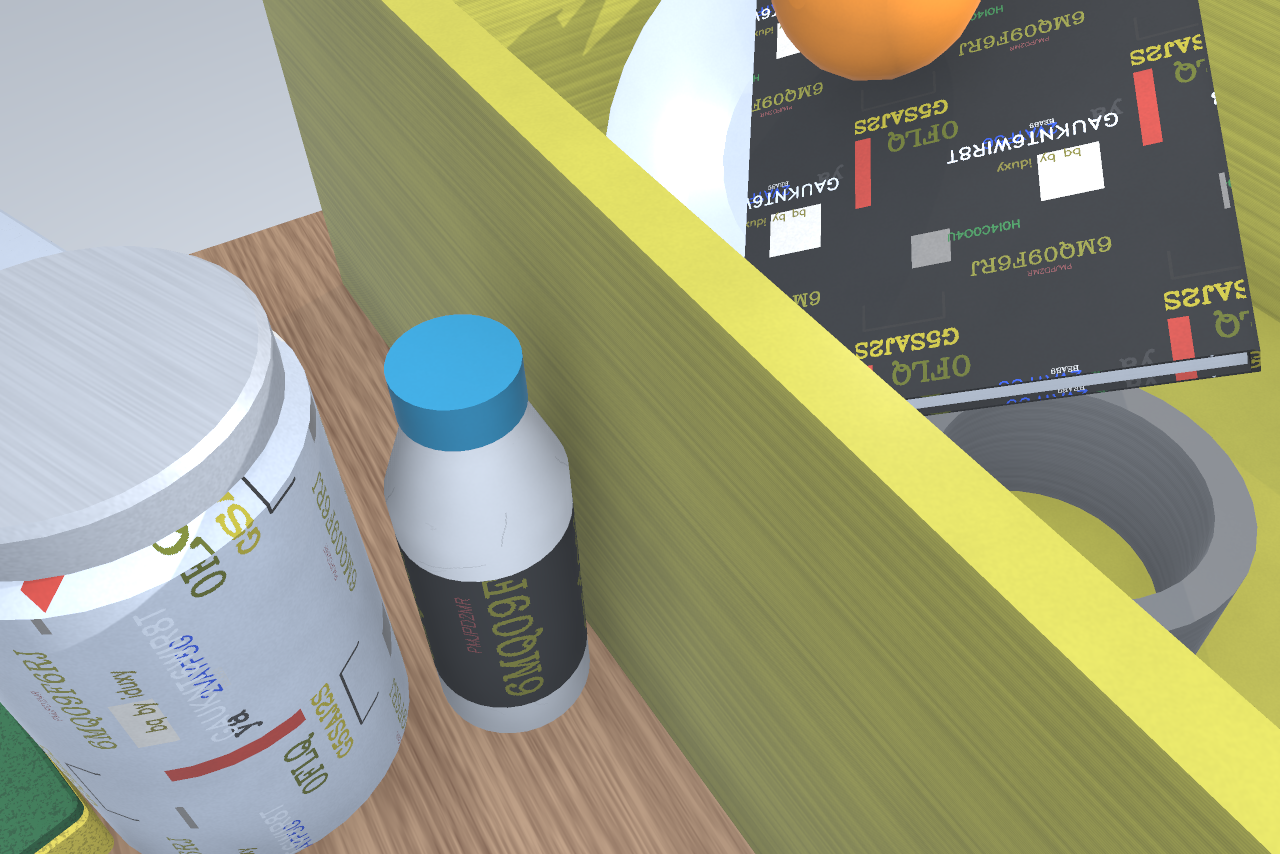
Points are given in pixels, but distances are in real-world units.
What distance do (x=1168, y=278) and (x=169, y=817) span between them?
10.68 inches

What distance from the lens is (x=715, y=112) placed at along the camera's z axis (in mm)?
410

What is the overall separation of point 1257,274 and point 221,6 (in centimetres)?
258.0

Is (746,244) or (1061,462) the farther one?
(1061,462)

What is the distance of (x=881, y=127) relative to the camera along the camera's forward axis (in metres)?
0.33

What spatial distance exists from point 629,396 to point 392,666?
11.8 centimetres

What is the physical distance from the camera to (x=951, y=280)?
298mm

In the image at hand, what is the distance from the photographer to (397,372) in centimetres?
24.2

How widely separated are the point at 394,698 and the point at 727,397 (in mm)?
158

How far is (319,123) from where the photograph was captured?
37.5cm

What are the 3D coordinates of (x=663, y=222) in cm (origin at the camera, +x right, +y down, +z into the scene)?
(0.4, -3.7, 20.6)

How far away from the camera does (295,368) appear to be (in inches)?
9.62

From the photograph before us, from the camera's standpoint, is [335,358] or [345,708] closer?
[345,708]

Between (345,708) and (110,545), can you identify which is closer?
(110,545)

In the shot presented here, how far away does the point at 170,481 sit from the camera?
0.20 metres

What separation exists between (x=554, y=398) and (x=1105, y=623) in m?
0.16

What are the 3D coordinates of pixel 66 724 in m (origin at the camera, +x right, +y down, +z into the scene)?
(-0.119, 0.062, 0.234)

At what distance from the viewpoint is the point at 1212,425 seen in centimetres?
39.2

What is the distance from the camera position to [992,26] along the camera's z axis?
1.074 ft

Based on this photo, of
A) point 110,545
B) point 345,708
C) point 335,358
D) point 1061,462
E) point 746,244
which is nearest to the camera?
point 110,545

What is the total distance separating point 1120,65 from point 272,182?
197.8cm

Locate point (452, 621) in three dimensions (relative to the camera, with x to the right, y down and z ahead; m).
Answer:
(-0.047, 0.049, 0.282)

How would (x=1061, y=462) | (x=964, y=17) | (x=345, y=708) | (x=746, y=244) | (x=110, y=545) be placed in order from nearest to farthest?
(x=110, y=545), (x=345, y=708), (x=964, y=17), (x=746, y=244), (x=1061, y=462)
